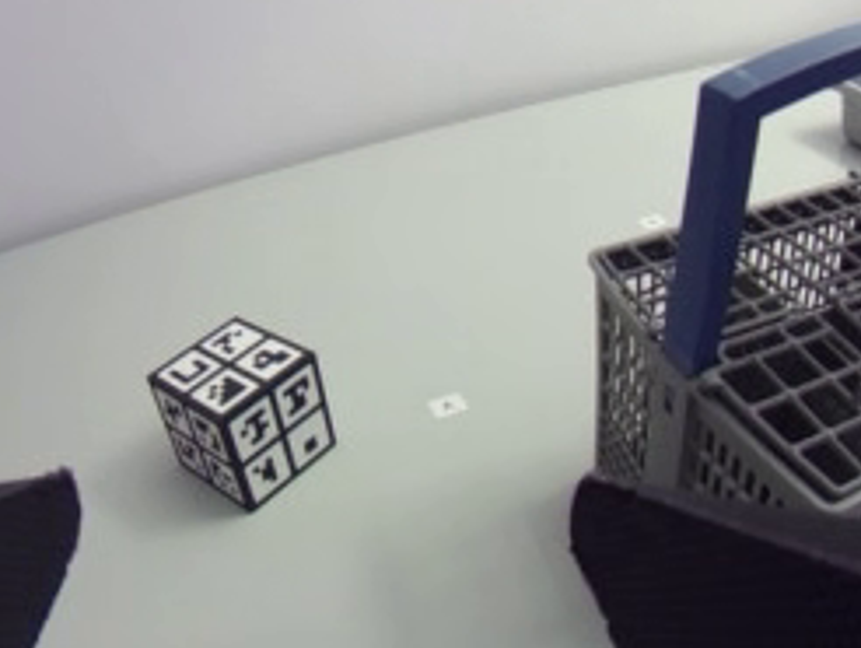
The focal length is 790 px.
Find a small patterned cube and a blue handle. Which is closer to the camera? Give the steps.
Small patterned cube: pixel (236, 387), depth ≈ 36.3 cm
Blue handle: pixel (841, 54), depth ≈ 18.0 cm
Comparison: 18.0 < 36.3
Answer: blue handle
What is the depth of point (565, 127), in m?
0.697
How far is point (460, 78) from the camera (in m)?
0.753
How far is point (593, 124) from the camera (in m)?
0.697
